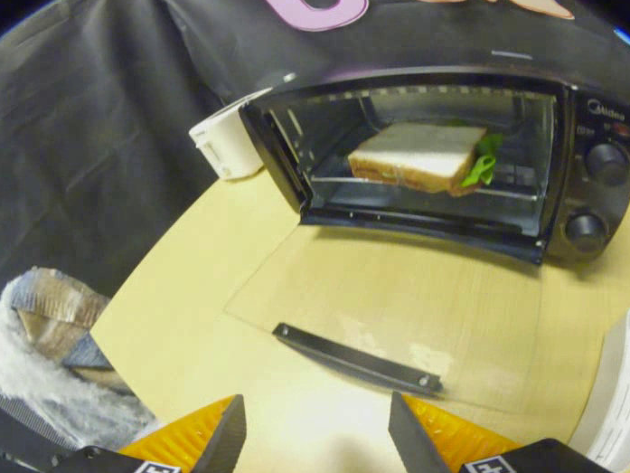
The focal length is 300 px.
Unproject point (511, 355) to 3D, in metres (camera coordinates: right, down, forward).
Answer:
(0.159, 0.102, 0.181)

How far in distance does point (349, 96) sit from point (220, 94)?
30.76 inches

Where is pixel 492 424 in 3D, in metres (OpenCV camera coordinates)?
(0.134, 0.152, 0.146)

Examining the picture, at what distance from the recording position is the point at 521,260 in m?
0.224

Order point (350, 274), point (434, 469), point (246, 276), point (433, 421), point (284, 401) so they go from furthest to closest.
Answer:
point (246, 276)
point (350, 274)
point (284, 401)
point (433, 421)
point (434, 469)

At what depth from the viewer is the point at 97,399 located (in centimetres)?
39.0

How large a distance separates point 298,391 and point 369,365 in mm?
73

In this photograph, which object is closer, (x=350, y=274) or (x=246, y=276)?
(x=350, y=274)

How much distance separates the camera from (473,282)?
246 mm

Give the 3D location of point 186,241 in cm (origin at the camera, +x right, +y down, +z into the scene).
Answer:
(-23.9, 0.3, 51.9)

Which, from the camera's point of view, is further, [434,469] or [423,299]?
[423,299]

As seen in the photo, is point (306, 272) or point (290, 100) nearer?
point (290, 100)

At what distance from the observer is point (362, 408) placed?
19.9 centimetres

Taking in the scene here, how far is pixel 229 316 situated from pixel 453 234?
10.77 inches

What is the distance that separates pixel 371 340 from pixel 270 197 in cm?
33.6

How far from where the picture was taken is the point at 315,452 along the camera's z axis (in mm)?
181

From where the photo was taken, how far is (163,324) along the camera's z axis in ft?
1.236

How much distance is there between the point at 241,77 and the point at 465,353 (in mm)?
922

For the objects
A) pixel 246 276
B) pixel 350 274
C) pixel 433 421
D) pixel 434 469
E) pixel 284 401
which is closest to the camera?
pixel 434 469

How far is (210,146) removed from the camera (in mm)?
532

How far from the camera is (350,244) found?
34.4 cm

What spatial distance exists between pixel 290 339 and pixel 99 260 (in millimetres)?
656

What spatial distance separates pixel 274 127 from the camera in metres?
0.277
